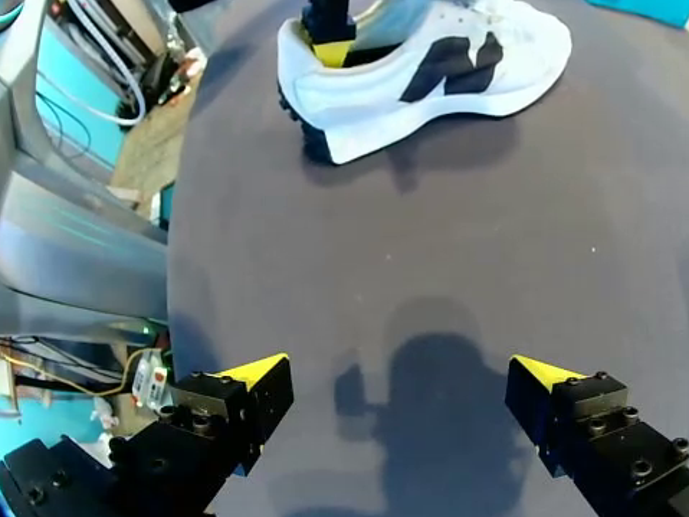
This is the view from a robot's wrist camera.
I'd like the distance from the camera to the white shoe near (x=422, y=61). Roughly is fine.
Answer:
18 centimeters
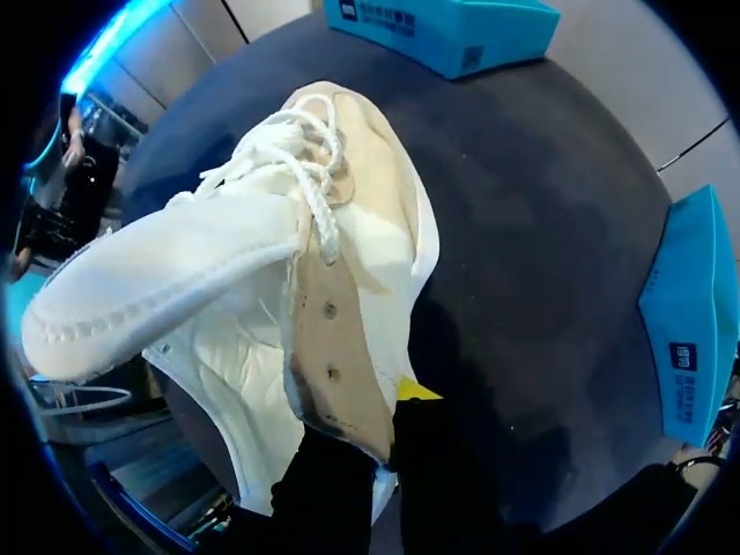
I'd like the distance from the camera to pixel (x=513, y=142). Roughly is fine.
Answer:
24 centimeters
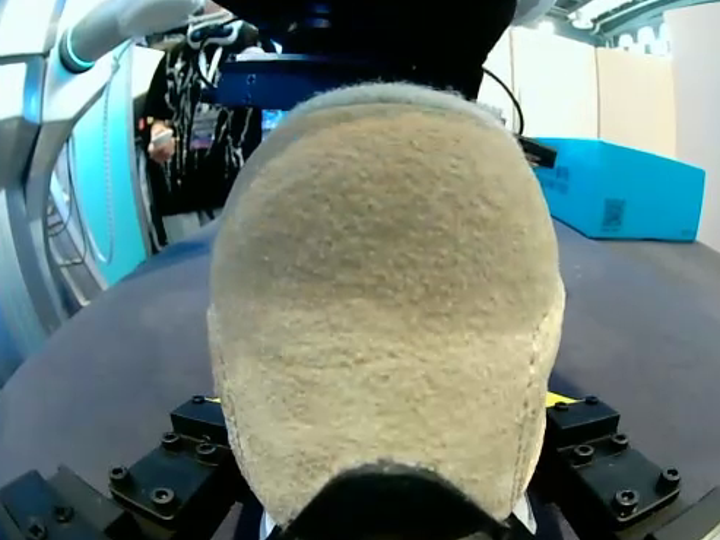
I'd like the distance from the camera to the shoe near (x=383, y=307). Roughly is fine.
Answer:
5 centimeters
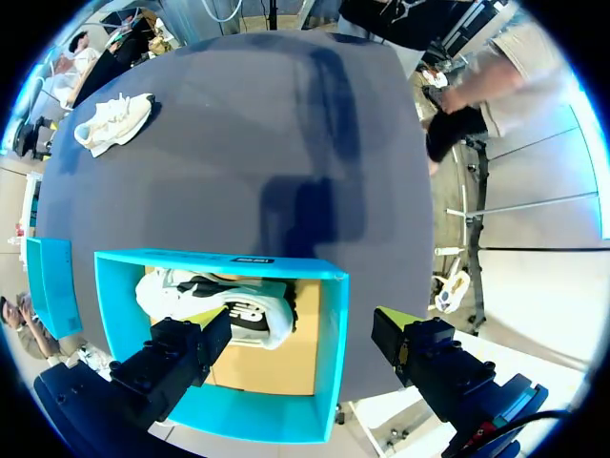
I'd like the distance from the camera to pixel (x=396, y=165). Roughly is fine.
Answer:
36 centimeters
